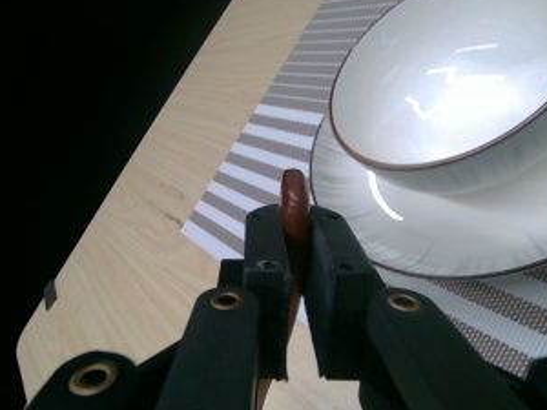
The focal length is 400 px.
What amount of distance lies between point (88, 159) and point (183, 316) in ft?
2.599

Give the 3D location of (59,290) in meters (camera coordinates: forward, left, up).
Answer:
(0.490, 0.276, -0.110)

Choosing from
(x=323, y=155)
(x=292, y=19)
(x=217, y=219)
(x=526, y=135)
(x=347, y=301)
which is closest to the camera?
(x=347, y=301)

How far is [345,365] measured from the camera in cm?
8.0

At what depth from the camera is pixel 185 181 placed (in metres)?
0.420

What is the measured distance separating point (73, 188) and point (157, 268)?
0.721 meters

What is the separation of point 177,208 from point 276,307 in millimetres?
344

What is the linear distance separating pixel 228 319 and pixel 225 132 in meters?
0.364

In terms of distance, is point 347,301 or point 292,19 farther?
point 292,19

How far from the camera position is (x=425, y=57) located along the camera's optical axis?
0.738 feet

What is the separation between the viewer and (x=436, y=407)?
4.9 cm

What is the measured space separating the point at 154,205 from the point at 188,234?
8.7 centimetres

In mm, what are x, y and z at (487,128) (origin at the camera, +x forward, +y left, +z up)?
(208, -109, 39)

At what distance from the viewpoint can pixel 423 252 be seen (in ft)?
0.716

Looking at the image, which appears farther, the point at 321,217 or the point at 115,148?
the point at 115,148

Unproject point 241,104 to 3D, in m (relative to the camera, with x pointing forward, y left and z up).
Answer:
(0.419, 0.035, 0.106)

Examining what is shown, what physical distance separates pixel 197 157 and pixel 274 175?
0.405ft

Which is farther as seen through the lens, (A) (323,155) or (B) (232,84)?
(B) (232,84)

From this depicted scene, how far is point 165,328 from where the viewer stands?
0.337 meters

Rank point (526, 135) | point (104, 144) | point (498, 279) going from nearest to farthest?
point (526, 135) < point (498, 279) < point (104, 144)

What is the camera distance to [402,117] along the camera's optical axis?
0.745 ft

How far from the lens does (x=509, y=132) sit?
0.152 meters

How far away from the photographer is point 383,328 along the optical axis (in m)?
0.065
